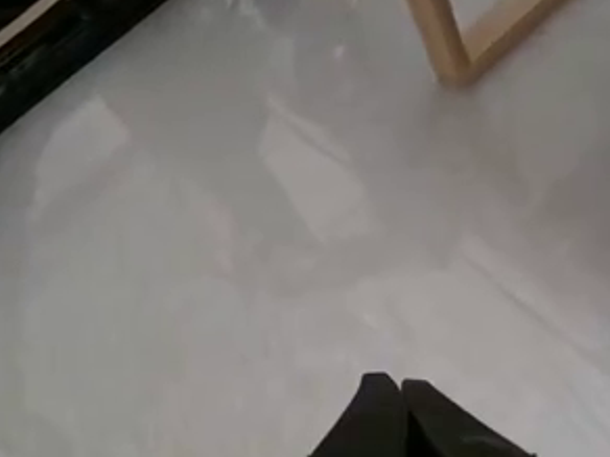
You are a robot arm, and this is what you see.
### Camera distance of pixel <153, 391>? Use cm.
30.3 centimeters.

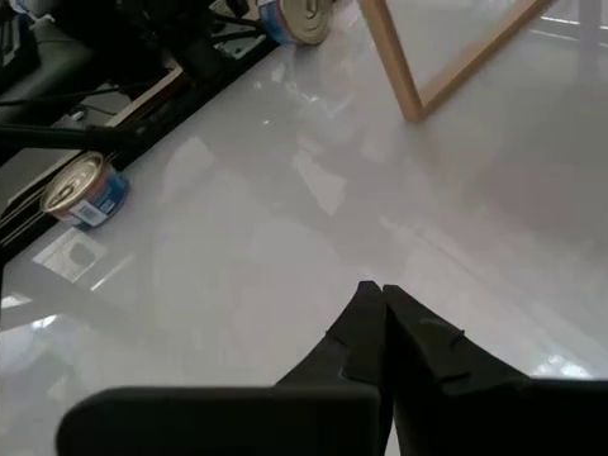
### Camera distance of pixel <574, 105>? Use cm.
27.2 centimeters.

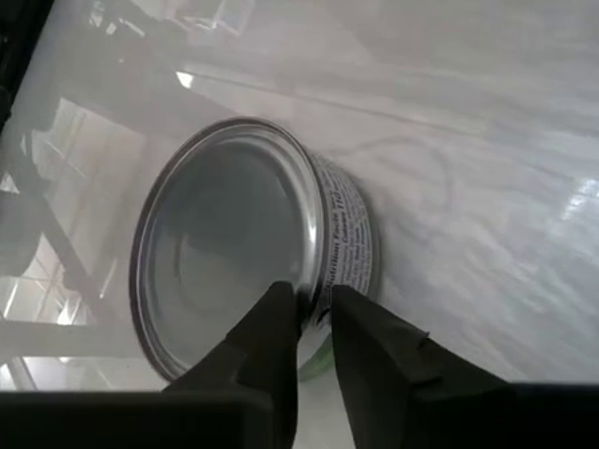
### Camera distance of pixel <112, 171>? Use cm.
25.3 centimeters.

